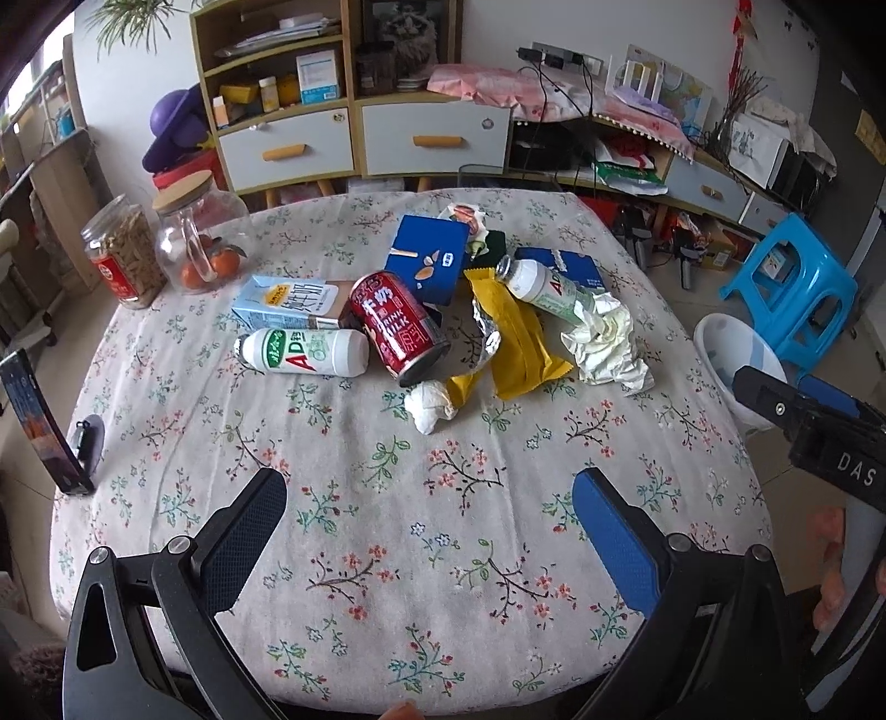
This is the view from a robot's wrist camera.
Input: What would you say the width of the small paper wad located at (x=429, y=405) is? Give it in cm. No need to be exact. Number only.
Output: 3
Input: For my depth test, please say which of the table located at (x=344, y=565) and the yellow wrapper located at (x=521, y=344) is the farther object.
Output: yellow wrapper
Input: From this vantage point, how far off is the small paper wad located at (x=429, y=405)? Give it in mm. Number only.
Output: 251
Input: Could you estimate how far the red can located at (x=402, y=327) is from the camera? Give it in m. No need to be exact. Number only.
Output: 0.25
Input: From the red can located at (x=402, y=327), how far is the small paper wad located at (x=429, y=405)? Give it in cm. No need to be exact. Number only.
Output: 6
